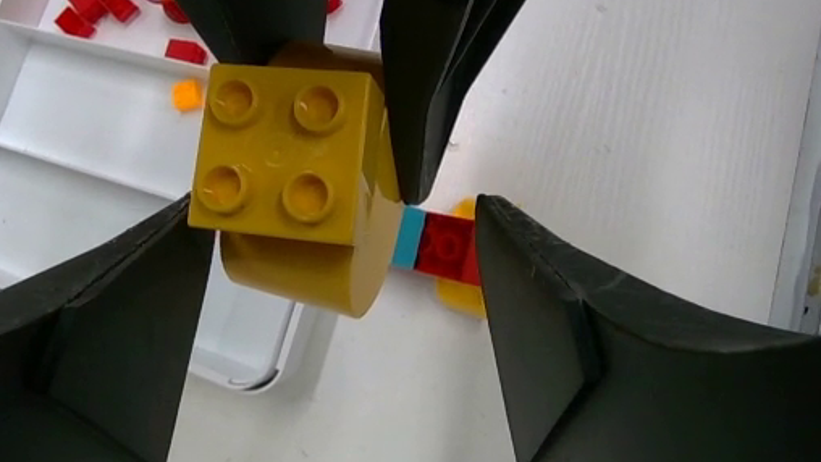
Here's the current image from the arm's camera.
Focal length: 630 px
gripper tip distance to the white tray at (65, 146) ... 33.8 centimetres.
